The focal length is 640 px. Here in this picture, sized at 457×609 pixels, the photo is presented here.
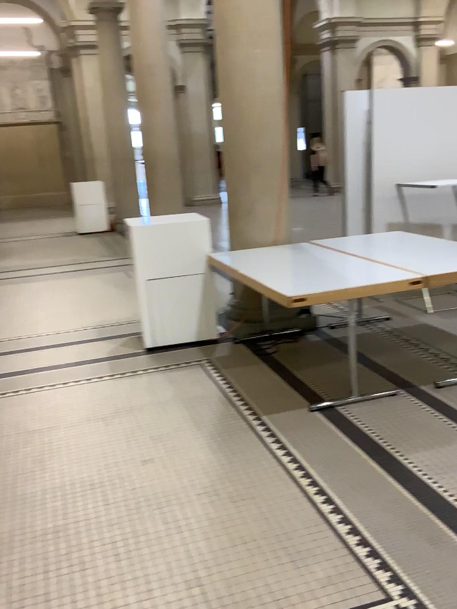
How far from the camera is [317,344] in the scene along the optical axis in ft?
15.7

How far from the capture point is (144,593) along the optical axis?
227 centimetres

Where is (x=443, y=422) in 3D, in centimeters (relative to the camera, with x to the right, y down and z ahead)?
(116, 64, 339)

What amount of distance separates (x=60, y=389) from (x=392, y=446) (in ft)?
7.44

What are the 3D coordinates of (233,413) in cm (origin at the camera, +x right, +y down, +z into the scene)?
(3, 64, 374)

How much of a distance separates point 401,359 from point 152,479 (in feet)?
6.81

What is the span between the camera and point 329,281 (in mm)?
3604

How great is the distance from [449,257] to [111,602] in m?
3.01

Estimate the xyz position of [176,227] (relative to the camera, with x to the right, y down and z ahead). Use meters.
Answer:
(-0.40, -0.59, 4.94)

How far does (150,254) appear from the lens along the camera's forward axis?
491 centimetres

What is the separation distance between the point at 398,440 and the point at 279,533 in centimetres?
98

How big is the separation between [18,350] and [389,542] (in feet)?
11.4

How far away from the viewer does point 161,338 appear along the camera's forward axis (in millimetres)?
4898

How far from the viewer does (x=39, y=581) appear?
2379mm

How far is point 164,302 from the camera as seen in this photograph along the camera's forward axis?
4901 mm

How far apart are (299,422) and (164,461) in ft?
2.61

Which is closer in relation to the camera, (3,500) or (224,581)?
(224,581)

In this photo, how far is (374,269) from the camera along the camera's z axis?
12.7 feet

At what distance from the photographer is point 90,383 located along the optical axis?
14.4 feet
